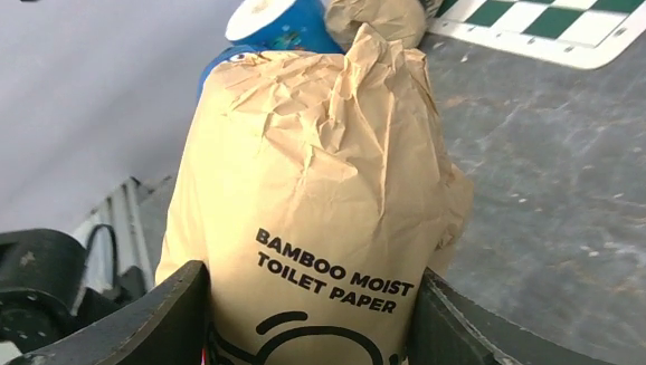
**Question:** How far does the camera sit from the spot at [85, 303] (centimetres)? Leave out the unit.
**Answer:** 40.4

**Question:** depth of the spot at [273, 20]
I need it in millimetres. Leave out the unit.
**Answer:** 507

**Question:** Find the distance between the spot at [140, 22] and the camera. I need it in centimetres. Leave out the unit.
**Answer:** 61.8

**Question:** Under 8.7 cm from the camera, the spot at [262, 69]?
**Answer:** no

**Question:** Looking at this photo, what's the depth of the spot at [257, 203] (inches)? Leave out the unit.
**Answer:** 4.5

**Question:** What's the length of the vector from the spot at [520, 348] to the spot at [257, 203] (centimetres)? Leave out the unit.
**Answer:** 6.5

